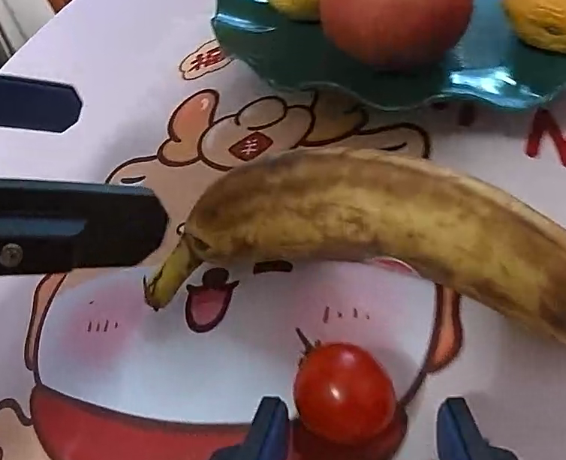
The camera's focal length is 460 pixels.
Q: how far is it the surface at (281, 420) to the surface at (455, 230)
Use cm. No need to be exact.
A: ~7 cm
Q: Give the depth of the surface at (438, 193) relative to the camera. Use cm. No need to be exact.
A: ~12 cm
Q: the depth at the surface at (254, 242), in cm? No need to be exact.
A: ~14 cm
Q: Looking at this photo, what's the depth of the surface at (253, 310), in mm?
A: ~156 mm
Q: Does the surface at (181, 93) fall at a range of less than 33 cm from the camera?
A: yes
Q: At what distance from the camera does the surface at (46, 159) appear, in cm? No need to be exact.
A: ~25 cm
